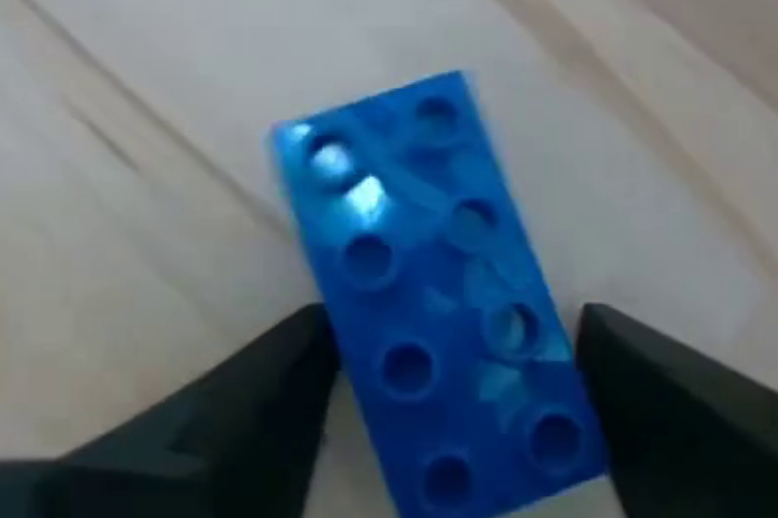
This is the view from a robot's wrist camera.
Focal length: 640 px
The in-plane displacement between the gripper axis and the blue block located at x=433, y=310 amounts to 0.005 m to the left and 0.014 m up.
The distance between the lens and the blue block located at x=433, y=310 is 0.088 m.
